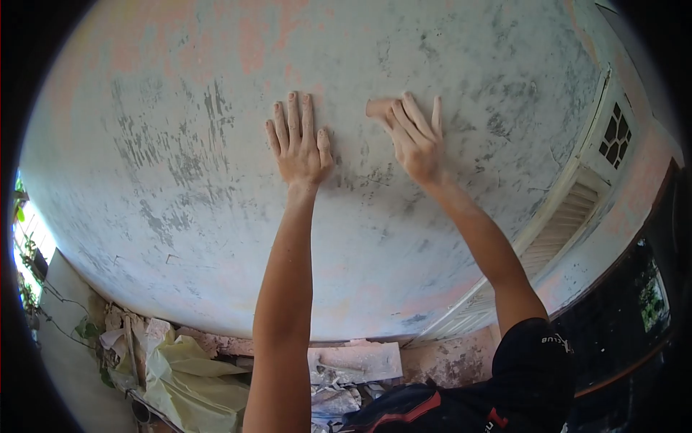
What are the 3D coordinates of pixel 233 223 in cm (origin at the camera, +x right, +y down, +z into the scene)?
(-28.9, 0.0, 48.0)

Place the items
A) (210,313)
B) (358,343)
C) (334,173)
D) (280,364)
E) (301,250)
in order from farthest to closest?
1. (358,343)
2. (210,313)
3. (334,173)
4. (301,250)
5. (280,364)

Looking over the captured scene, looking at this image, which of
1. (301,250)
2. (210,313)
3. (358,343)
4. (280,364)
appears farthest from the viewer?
(358,343)

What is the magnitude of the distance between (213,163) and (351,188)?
28.8 centimetres

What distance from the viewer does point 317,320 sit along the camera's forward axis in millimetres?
975

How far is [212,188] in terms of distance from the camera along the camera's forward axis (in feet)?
1.306

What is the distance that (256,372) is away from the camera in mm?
194

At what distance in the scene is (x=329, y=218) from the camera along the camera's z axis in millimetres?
510

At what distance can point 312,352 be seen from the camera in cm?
118.8

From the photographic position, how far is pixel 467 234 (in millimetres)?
368

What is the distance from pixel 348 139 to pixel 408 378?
193.9 centimetres

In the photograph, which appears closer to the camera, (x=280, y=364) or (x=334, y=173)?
(x=280, y=364)

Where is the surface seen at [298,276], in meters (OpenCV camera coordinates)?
(-0.076, 0.072, 0.292)

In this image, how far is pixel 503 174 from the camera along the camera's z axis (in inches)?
17.78

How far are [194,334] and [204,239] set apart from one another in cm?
123.6

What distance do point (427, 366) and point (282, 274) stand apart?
1956 mm

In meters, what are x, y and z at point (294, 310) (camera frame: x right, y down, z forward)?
(-0.074, 0.109, 0.256)

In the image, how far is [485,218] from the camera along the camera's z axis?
350 mm

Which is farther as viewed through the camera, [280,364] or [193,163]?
[193,163]

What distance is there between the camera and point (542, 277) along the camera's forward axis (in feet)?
3.500

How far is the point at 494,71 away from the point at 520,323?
0.426 meters

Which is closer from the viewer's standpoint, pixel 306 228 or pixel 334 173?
pixel 306 228

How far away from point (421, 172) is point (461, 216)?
0.351 feet
